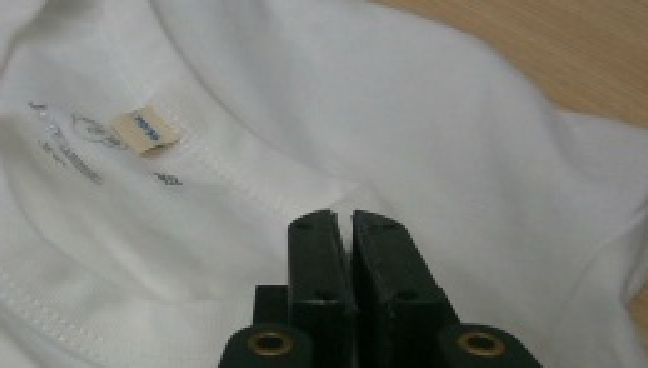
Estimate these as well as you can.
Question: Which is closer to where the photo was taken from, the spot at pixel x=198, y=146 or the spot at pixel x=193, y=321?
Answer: the spot at pixel x=193, y=321

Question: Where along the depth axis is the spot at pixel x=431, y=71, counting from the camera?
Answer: ~14.7 centimetres

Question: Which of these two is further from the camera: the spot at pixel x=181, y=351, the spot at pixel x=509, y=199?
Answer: the spot at pixel x=509, y=199

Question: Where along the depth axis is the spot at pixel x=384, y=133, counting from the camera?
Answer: ~14.3 centimetres

